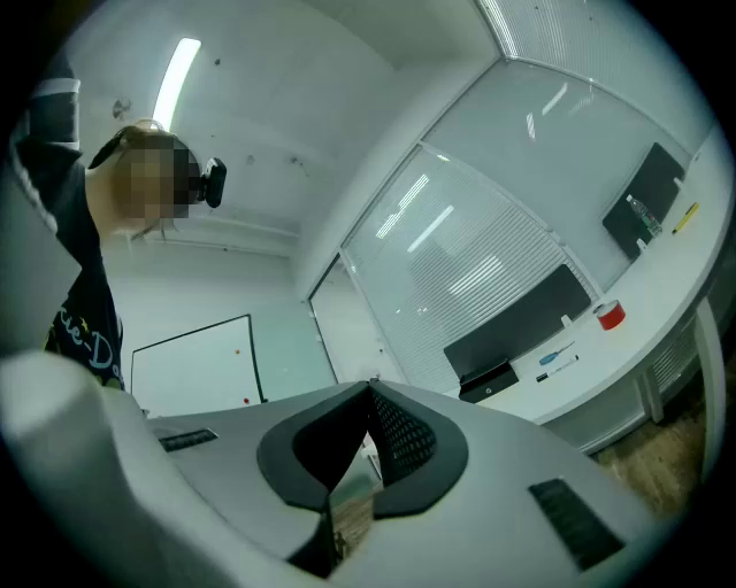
Q: What depth would a depth sensor at the camera report for the spot at column 362, row 147 (metres)?
A: ~1.61 m
Q: Depth to the spot at column 317, row 261, please. Give it in metres.
A: ~2.02 m
Q: Tell me how far into the scene the spot at column 216, row 358 sits, measured from the camera. Give it in metres.
A: ~0.80 m
Q: camera to the spot at column 334, row 298 distance pls
Give it in metres.
A: ~2.09 m
Q: Tell me how far it is between the spot at column 362, row 147 and the spot at column 466, row 301. Give it in metres.
A: ~1.93 m
